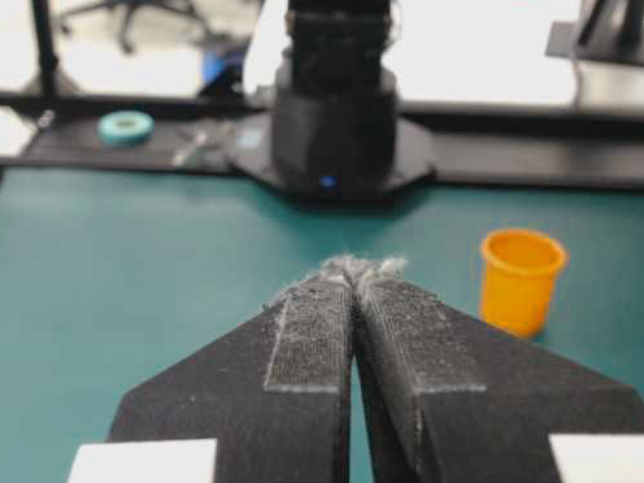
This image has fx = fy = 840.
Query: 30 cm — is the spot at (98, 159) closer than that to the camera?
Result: No.
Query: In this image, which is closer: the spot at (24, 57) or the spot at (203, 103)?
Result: The spot at (203, 103).
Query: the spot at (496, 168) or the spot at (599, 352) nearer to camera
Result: The closer one is the spot at (599, 352).
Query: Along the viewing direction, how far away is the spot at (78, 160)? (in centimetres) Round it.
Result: Depth: 78 cm.
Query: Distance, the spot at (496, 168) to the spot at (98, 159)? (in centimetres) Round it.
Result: Approximately 38 cm.
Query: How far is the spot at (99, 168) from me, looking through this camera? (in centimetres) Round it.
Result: Maybe 78 cm.
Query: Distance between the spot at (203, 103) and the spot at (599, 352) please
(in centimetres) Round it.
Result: Approximately 49 cm.
